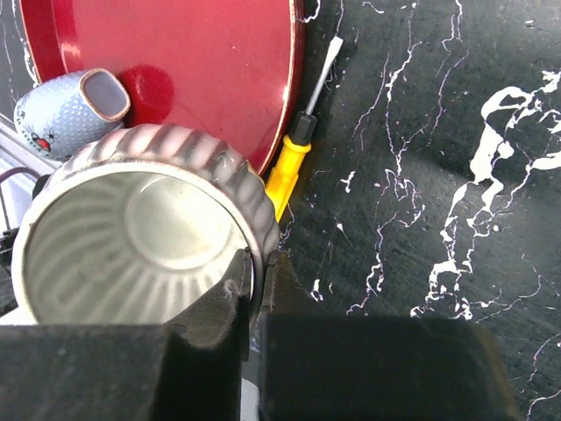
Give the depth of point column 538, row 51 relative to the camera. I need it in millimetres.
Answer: 174 millimetres
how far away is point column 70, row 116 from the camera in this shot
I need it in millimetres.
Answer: 310 millimetres
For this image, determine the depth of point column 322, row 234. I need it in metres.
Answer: 0.280 metres
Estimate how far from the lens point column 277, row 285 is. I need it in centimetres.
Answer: 10.3 centimetres
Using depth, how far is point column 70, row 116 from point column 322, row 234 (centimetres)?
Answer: 22.6 centimetres
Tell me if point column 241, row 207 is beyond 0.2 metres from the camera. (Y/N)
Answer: N
